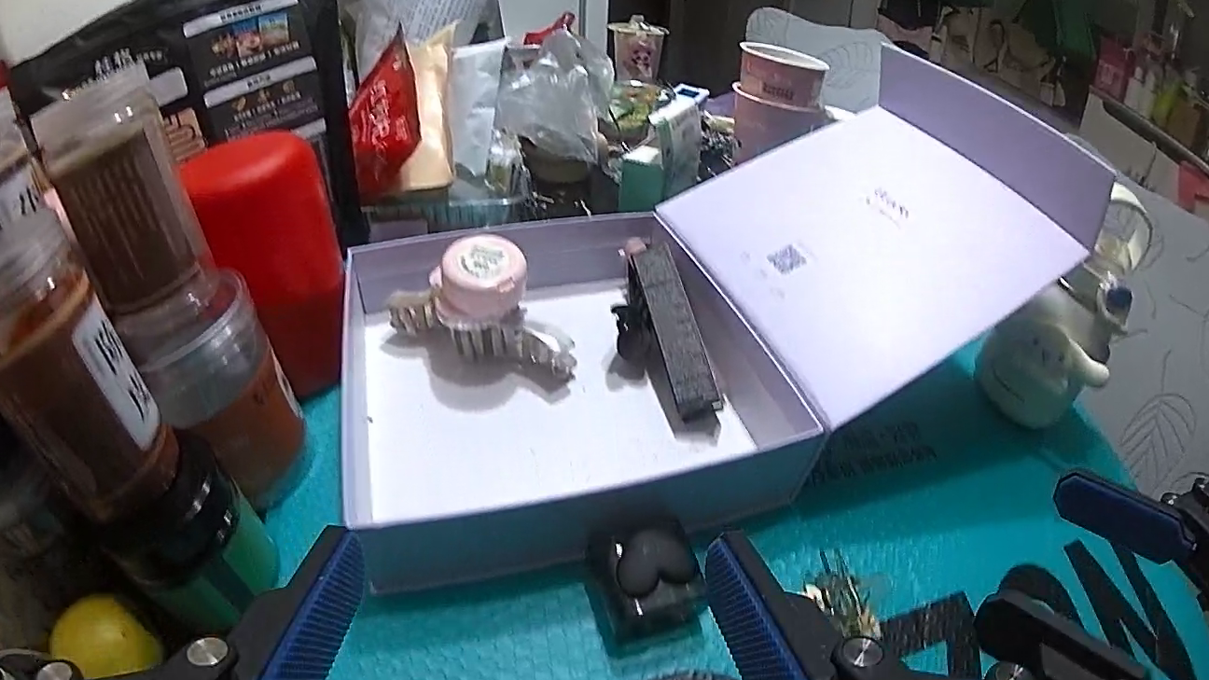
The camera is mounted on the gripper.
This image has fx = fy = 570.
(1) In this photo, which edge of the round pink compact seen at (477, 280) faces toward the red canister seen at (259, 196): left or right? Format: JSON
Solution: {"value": "left"}
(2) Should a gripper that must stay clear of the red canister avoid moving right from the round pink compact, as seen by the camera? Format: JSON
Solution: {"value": "no"}
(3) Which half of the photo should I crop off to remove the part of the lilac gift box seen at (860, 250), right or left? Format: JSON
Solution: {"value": "right"}
